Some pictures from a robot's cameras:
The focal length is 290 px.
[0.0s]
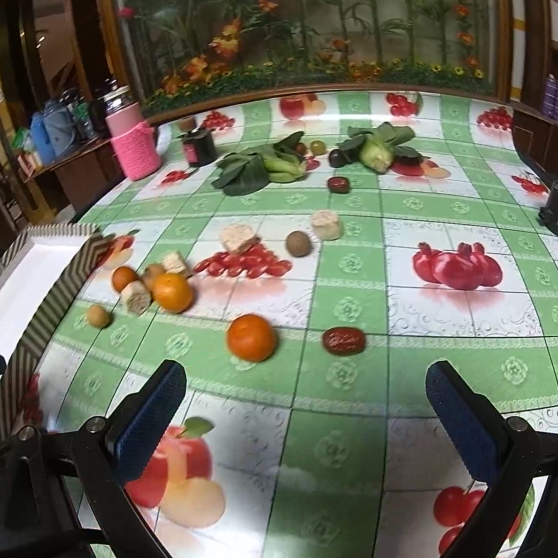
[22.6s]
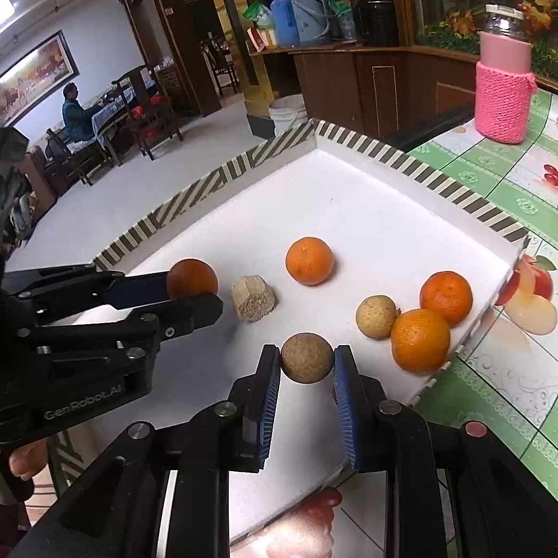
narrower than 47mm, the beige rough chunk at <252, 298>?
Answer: yes
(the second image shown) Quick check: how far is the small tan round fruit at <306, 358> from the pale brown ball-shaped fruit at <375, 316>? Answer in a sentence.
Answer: The distance separating the small tan round fruit at <306, 358> and the pale brown ball-shaped fruit at <375, 316> is roughly 54mm.
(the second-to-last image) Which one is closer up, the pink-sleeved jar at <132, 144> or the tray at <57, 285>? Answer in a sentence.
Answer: The nearer to the camera, of the pink-sleeved jar at <132, 144> and the tray at <57, 285>, is the tray.
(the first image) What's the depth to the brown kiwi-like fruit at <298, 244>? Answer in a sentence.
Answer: Measured from the camera, the brown kiwi-like fruit at <298, 244> is 247mm away.
